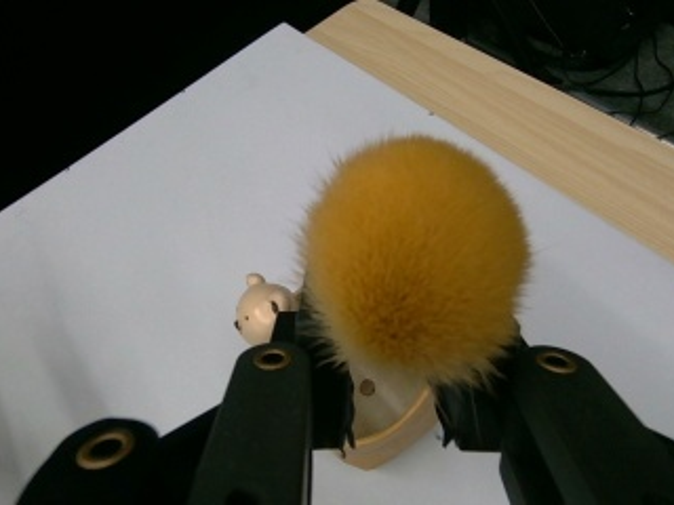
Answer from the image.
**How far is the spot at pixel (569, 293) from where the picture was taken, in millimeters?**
That's 265 mm.

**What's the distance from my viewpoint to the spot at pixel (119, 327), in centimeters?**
The camera is 31.7 cm from the spot at pixel (119, 327).

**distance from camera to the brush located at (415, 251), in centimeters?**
Close to 6.3 cm.

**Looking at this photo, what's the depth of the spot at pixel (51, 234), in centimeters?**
It's 37.7 cm away.

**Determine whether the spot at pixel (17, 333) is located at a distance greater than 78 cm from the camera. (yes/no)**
no

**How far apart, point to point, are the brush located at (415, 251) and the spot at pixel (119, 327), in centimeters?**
Close to 30.5 cm.

